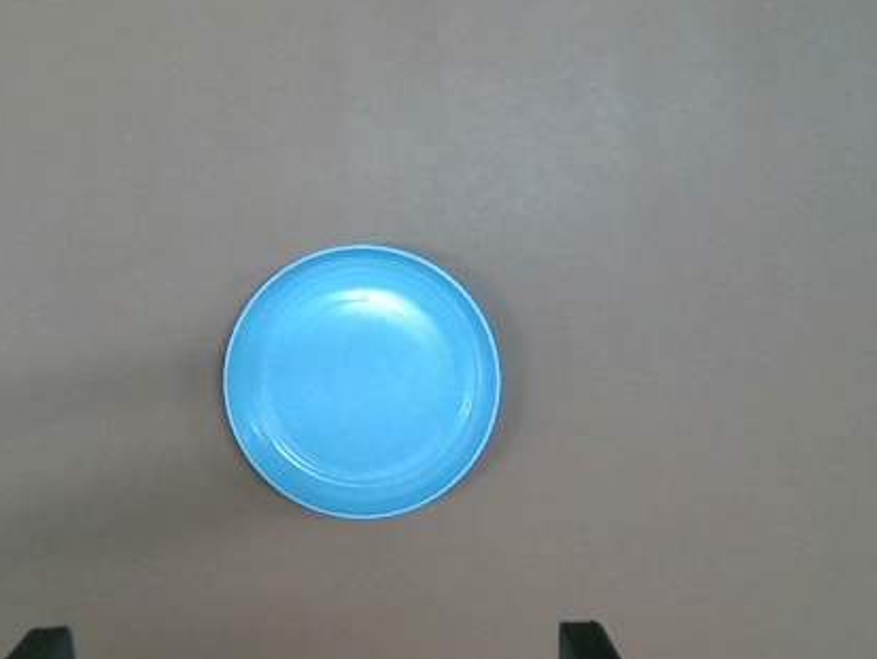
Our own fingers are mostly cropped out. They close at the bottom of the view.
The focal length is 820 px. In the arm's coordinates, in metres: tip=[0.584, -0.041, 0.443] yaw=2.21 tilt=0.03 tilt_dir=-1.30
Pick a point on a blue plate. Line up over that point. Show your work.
Blue plate: pixel (364, 385)
Spot straight below the gripper: (373, 356)
Offset right in the image ≈ -0.008 m
Offset up in the image ≈ -0.022 m
Image right, in the arm's axes = (cos(yaw), sin(yaw)) = (cos(2.21), sin(2.21)) = (-0.597, 0.803)
Image up, in the arm's axes = (-sin(yaw), cos(yaw)) = (-0.803, -0.597)
Move = offset right × image right + offset up × image up = -0.008 × (-0.597, 0.803) + (-0.022) × (-0.803, -0.597) = (0.022, 0.007) m
Target = tip + move = (0.584, -0.041) + (0.022, 0.007) = (0.606, -0.034) m
Length of the move = √(0.022² + 0.007²) = 0.023 m
Lined up already (within 0.02 m)? 0.023 ≥ 0.02, so no
